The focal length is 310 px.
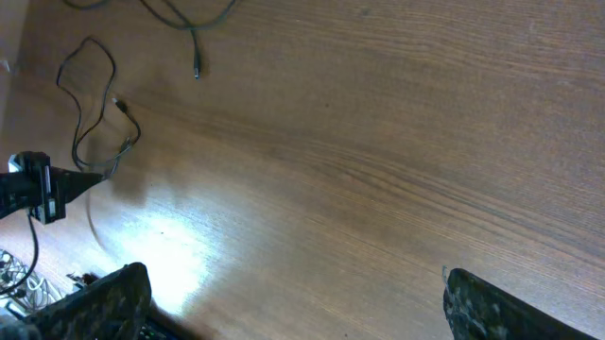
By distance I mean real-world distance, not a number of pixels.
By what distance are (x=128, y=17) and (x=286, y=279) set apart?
52.7 cm

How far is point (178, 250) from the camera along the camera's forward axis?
1.606 feet

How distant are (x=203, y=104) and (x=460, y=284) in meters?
0.459

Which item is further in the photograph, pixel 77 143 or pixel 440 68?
pixel 77 143

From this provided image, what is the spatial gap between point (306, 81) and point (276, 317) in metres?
0.329

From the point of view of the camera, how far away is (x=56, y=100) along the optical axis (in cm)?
60.9

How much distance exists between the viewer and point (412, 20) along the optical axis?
372 mm

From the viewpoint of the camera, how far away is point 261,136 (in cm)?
44.1

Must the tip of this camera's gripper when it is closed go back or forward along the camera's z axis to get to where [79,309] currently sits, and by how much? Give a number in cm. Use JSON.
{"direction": "back", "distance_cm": 2.8}

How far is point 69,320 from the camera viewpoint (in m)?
0.064

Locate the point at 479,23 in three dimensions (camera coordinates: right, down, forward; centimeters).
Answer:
(20.5, -16.7, 34.5)

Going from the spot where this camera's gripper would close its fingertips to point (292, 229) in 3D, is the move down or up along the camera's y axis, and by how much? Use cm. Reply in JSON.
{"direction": "down", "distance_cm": 4.8}

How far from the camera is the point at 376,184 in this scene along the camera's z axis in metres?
0.381

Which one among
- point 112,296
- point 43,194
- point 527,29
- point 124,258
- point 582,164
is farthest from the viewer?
point 124,258

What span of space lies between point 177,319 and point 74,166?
0.355m

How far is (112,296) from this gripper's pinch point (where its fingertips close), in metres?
0.050

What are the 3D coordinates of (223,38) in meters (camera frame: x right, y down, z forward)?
(-0.117, -0.202, 0.469)

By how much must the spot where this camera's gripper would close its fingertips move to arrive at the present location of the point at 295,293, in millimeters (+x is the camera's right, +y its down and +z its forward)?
(-6, 133, 321)

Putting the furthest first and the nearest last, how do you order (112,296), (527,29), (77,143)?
(77,143) → (527,29) → (112,296)

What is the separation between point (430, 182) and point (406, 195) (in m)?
0.032

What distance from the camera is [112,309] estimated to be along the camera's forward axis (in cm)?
7.6

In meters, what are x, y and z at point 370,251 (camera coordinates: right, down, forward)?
(0.088, 0.102, 0.382)

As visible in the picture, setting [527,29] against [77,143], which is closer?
[527,29]

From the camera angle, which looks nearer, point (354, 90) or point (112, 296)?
point (112, 296)

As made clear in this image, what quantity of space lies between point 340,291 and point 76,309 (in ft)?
1.199

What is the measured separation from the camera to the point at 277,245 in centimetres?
42.8

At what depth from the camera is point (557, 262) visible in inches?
12.36
